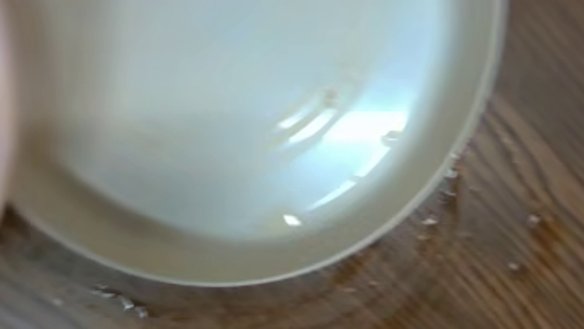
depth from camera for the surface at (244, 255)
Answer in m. 0.192 m
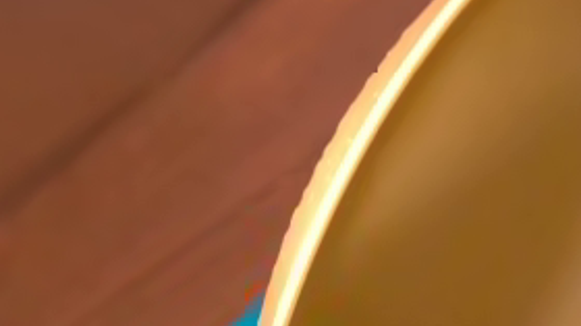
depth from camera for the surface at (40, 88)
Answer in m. 0.547 m
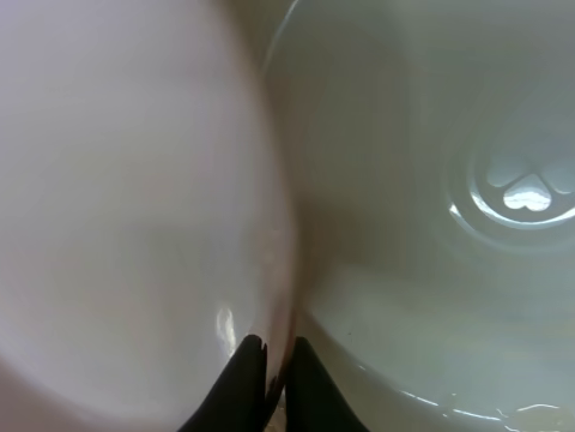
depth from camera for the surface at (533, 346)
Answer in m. 0.120 m
